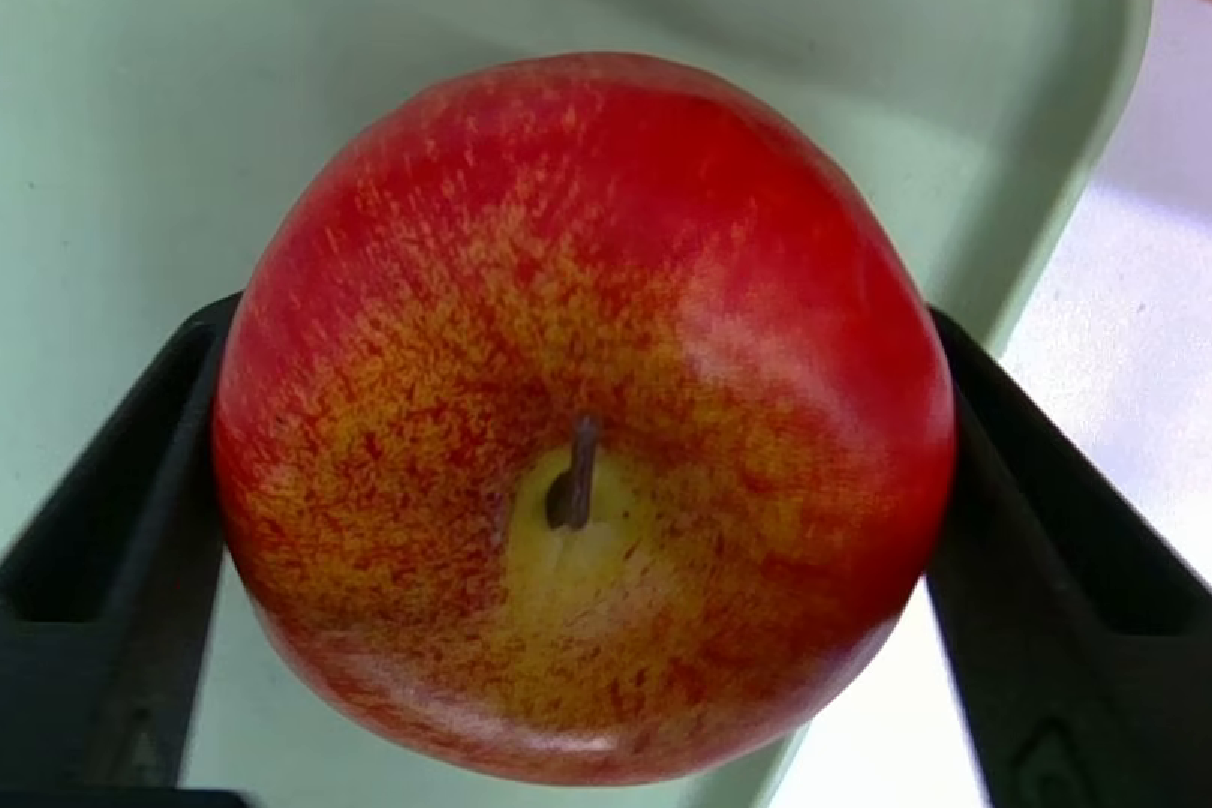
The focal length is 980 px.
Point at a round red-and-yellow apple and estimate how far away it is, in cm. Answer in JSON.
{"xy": [583, 401], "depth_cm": 7.8}
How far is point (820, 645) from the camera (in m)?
0.084
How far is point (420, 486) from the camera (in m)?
0.080
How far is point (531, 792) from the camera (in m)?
0.174
